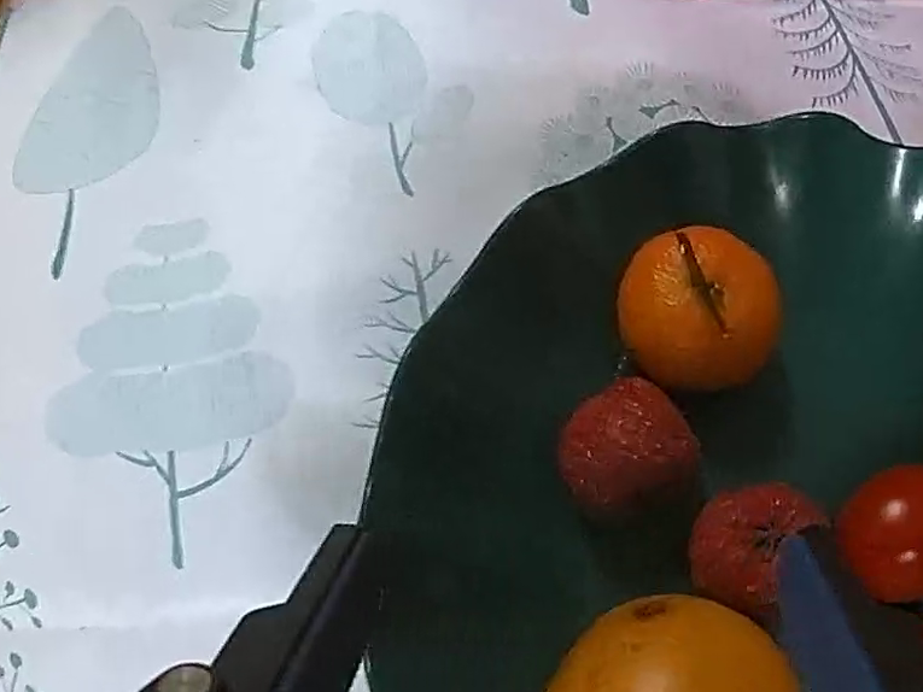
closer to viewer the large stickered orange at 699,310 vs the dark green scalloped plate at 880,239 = large stickered orange
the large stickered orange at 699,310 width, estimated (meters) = 0.038
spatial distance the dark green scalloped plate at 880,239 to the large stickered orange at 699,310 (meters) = 0.076
